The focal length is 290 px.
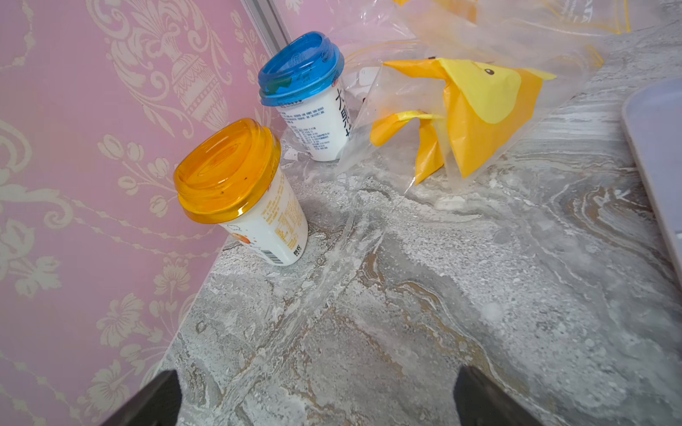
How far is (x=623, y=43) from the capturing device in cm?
29.6

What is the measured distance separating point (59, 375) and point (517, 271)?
1.290ft

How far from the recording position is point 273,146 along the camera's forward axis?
22.8 cm

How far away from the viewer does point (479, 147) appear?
8.78 inches

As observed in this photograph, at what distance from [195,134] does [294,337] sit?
0.970 ft

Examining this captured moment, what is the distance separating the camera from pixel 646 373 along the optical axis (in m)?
0.149

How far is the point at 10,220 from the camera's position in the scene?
21.8 centimetres

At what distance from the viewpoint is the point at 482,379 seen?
8.7 cm

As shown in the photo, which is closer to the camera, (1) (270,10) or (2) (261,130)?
(2) (261,130)

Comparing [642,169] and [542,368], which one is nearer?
[542,368]

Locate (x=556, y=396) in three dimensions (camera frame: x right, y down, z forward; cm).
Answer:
(11.1, 8.9, 15.5)

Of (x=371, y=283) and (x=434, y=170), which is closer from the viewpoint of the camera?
(x=371, y=283)

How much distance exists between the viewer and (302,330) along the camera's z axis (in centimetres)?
23.0

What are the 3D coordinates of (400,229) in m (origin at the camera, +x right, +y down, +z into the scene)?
(0.051, 0.014, 0.257)

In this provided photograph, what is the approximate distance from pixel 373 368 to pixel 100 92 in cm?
35.7

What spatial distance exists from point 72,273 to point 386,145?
343 mm

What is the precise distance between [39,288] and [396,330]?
0.308 metres

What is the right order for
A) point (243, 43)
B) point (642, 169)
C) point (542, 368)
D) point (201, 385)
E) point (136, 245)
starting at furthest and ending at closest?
point (243, 43)
point (136, 245)
point (201, 385)
point (642, 169)
point (542, 368)

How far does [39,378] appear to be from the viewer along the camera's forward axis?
0.750ft

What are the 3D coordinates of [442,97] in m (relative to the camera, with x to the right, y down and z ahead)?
(0.077, -0.083, 0.228)

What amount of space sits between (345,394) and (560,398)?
0.118 meters

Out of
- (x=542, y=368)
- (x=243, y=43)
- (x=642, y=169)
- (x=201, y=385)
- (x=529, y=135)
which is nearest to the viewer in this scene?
(x=542, y=368)

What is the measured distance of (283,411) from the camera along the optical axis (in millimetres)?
197
